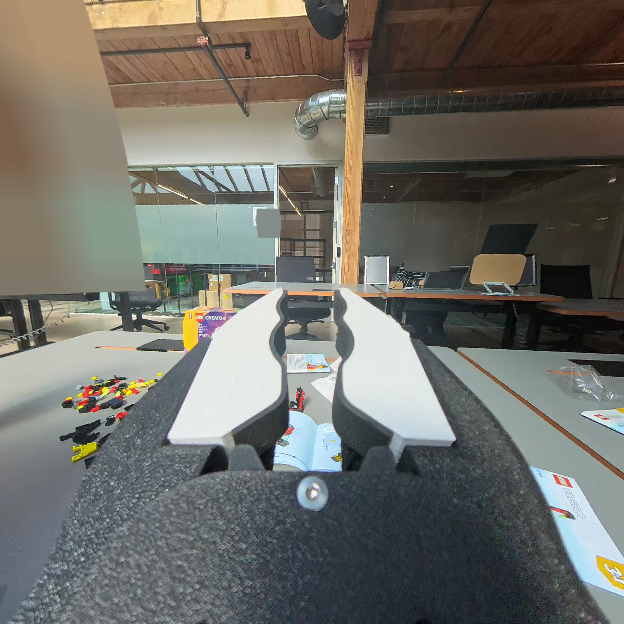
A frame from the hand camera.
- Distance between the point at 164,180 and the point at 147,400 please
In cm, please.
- approx 509.1 centimeters
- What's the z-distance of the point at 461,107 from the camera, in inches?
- It's about 108.7 inches away.
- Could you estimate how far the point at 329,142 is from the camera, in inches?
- 147.5 inches or so.
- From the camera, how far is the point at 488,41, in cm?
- Maybe 294.5 centimeters.
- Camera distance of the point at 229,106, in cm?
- I'd say 375.2 centimeters.
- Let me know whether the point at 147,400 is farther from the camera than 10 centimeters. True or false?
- False
